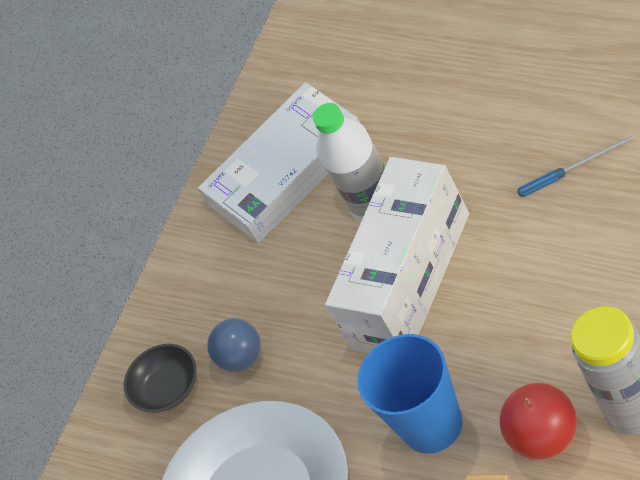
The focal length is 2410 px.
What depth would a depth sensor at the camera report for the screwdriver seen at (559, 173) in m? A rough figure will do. 2.5 m
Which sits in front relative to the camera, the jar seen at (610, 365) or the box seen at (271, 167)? the jar
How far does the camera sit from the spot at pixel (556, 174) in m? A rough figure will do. 2.5 m
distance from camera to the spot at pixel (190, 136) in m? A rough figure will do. 3.9 m
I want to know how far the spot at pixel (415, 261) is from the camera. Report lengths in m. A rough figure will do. 2.5 m
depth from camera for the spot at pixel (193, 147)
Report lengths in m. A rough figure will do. 3.8 m
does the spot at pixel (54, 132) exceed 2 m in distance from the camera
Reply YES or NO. YES
